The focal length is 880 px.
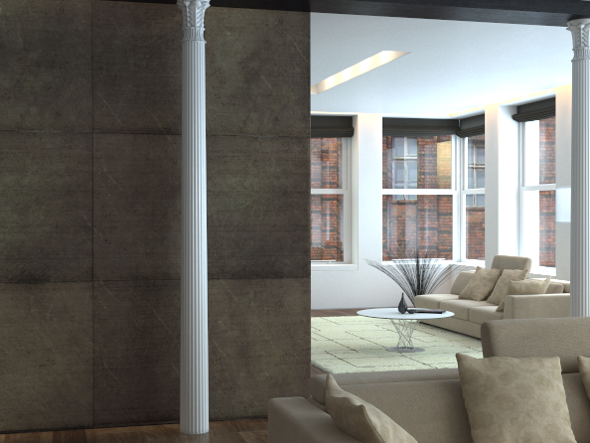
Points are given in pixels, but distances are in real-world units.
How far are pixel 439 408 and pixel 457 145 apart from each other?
10911mm

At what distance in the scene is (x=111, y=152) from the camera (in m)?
5.95

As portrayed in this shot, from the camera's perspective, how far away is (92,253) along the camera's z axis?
592 cm

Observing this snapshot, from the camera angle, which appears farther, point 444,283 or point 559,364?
point 444,283

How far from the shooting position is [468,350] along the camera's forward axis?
367 inches

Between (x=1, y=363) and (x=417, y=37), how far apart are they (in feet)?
14.4

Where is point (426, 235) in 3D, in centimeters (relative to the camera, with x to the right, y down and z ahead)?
(212, 23, 1431)

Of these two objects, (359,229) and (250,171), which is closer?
(250,171)

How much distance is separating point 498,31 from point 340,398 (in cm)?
493

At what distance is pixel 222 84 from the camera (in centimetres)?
616

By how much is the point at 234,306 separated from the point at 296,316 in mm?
459

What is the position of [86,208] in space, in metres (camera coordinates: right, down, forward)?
(-1.40, -0.09, 5.90)

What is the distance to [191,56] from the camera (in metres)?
5.80

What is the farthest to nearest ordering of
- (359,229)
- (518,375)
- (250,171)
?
1. (359,229)
2. (250,171)
3. (518,375)

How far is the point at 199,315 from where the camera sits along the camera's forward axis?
581cm

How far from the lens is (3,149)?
5.75 m

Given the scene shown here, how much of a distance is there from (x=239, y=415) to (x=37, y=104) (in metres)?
2.55

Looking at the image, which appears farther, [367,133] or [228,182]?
[367,133]

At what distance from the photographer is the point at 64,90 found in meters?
5.86

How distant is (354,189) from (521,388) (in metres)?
10.0

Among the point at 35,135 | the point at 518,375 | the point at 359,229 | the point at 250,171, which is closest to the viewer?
the point at 518,375

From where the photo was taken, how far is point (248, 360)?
20.4ft

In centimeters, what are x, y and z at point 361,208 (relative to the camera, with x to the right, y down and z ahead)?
(102, -21, 1365)
